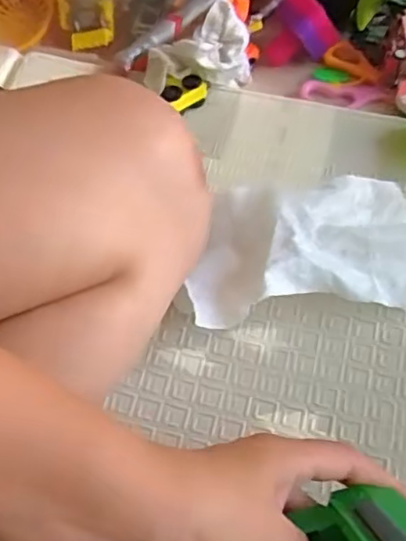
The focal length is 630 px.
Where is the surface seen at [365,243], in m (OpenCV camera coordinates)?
(0.106, -0.017, 0.409)

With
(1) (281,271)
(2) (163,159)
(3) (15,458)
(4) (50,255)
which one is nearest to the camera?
(3) (15,458)

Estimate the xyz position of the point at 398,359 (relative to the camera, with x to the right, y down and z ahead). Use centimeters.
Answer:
(12.2, 5.6, 39.1)

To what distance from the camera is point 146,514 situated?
0.658 ft

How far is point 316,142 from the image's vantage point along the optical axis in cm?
48.1

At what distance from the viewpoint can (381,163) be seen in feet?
1.54

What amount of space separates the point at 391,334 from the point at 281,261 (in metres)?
0.09

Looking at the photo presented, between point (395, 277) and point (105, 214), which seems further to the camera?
point (395, 277)

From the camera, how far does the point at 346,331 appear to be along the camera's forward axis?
0.40m

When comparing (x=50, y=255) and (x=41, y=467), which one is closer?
(x=41, y=467)

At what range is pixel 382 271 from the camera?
0.40 metres

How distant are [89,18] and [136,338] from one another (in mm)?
340

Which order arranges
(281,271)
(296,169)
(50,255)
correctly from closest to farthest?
(50,255) < (281,271) < (296,169)

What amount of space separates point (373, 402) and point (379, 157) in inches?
7.59

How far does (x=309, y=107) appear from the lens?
0.49 metres

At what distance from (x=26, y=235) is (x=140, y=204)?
5.4 cm

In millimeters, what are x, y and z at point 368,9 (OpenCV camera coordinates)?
(132, -207, 502)

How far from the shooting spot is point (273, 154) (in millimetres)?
480

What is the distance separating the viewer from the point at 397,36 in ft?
1.66

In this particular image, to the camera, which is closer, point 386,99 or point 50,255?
point 50,255

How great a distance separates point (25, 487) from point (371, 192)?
1.046 feet

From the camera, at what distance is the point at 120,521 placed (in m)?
0.20

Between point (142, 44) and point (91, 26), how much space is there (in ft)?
0.19
